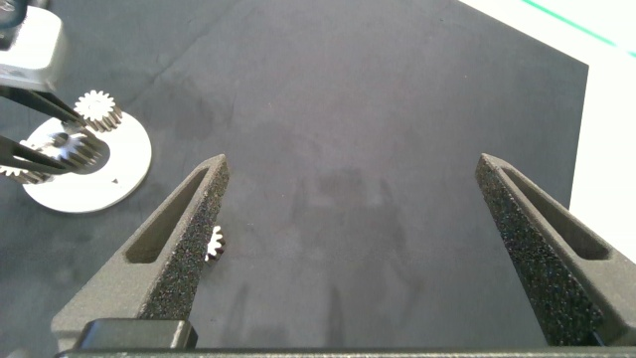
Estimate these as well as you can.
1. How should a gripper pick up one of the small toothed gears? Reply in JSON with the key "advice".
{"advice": "Line the fingers up on opposite sides of the gear, close gently so the teeth aren't damaged, and lift straight up."}
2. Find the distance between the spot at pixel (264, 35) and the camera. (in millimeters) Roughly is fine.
about 508 mm
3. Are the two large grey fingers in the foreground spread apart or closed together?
Spread apart
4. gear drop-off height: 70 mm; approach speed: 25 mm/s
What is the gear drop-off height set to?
The gear drop-off height is set to 70 mm.
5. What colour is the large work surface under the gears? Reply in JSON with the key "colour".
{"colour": "black"}
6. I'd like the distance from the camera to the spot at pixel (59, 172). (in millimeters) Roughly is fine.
about 323 mm
